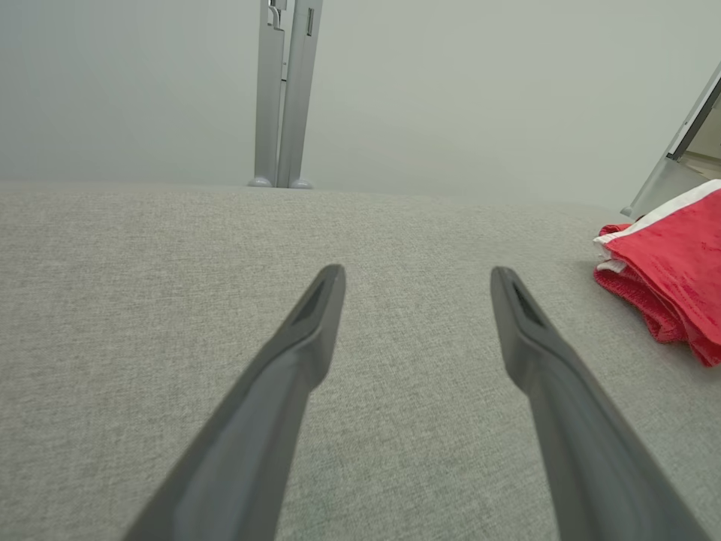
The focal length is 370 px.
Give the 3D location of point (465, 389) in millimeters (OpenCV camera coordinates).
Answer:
(56, 63, 190)

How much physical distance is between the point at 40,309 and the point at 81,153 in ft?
1.536

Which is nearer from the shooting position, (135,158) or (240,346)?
(240,346)

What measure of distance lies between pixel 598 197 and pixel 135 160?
40.94 inches

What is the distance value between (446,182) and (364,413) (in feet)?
2.164

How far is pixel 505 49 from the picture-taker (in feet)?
1.986

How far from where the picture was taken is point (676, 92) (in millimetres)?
766

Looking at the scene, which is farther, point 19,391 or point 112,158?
point 112,158

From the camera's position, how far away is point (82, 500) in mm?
130

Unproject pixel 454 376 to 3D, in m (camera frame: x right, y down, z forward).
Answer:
(0.051, 0.057, 0.196)

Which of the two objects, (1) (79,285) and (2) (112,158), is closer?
(1) (79,285)

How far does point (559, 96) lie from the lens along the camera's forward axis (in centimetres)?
69.3

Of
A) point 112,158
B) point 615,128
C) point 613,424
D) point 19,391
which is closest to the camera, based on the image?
point 613,424

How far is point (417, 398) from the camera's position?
18.1 cm

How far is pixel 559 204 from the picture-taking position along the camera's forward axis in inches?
19.45

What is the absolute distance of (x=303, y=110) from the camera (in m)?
0.588

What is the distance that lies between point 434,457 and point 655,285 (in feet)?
0.734

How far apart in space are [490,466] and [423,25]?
618mm

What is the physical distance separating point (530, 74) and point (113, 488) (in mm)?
799

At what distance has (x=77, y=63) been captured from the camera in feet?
1.571

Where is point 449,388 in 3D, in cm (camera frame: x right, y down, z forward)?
(4.7, 6.2, 18.8)

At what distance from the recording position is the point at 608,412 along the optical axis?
0.059m

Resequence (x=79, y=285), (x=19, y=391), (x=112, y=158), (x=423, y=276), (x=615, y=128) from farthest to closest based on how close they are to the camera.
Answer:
(x=615, y=128) → (x=112, y=158) → (x=423, y=276) → (x=79, y=285) → (x=19, y=391)
